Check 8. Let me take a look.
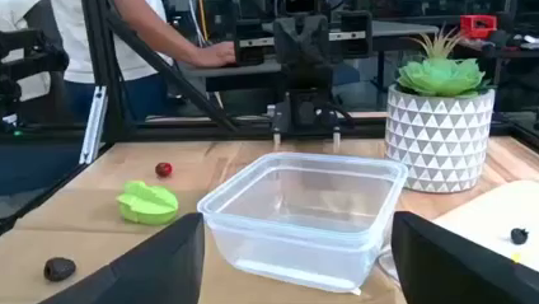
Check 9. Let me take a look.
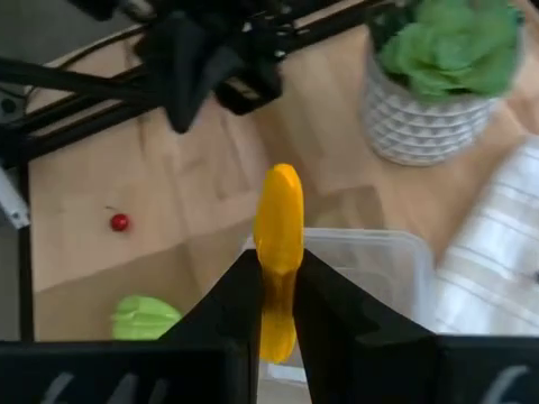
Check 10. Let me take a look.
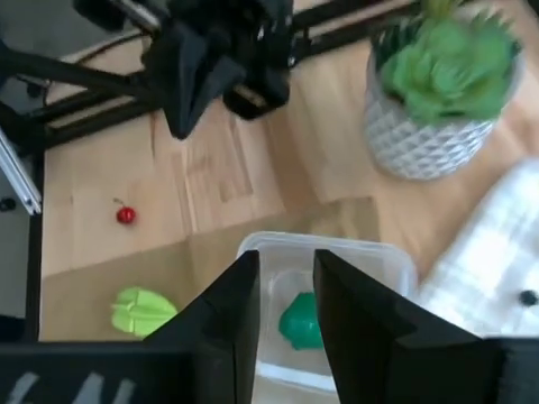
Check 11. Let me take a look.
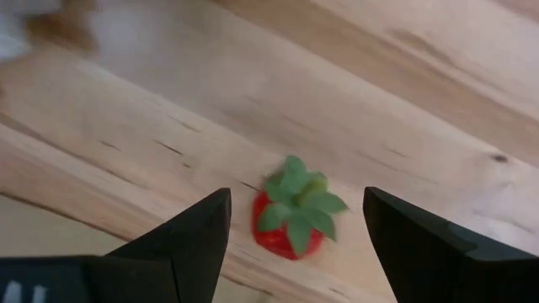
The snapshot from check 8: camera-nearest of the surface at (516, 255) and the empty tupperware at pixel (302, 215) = the surface at (516, 255)
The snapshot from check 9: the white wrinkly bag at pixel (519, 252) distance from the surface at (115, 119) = 526 mm
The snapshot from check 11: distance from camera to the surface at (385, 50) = 116 mm
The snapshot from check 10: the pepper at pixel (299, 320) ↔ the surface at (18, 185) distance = 452 mm
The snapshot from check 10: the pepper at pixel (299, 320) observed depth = 354 mm
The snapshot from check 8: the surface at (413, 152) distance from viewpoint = 531 mm
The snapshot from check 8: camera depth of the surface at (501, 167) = 613 mm
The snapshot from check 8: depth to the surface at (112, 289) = 65 mm
